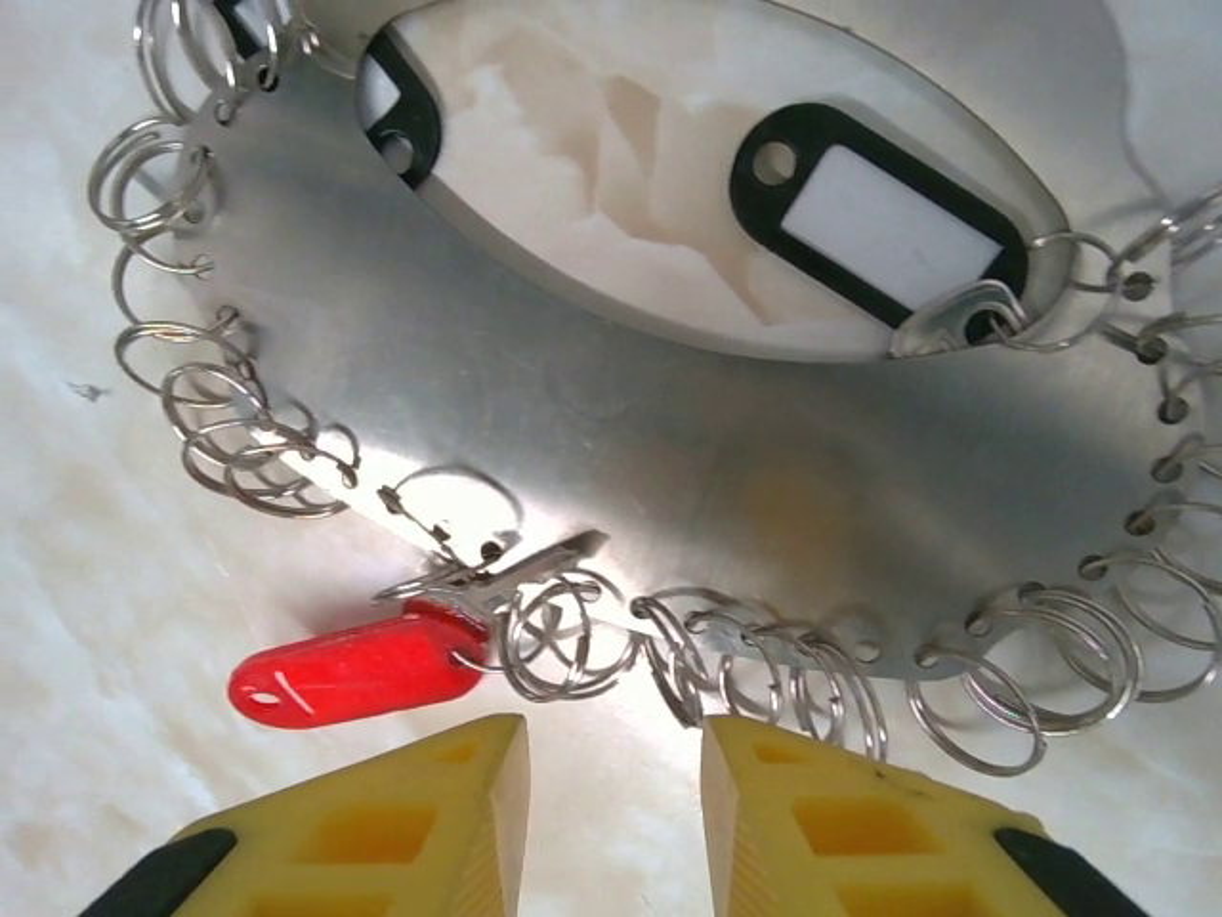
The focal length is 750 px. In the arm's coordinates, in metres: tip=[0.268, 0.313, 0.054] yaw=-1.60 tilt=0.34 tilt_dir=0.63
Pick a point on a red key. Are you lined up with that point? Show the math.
Red key: pixel (354, 669)
Where the gripper would land: (666, 616)
Offset right in the picture ~ -0.058 m
Offset up in the picture ~ -0.012 m
Picture right, in the arm's axes = (cos(yaw), sin(yaw)) = (cos(-1.60), sin(-1.60)) = (-0.029, -1.000)
Picture up, in the arm's axes = (-sin(yaw), cos(yaw)) = (1.000, -0.029)
Move = offset right * picture right + offset up * picture up = -0.058 * (-0.029, -1.000) + (-0.012) * (1.000, -0.029) = (-0.010, 0.058) m
Target = tip + move = (0.268, 0.313) + (-0.010, 0.058) = (0.258, 0.371) m
Distance to move = sqrt((-0.010)**2 + 0.058**2) = 0.059 m
Lined up (within 0.02 m)? 0.059 >= 0.02, so no
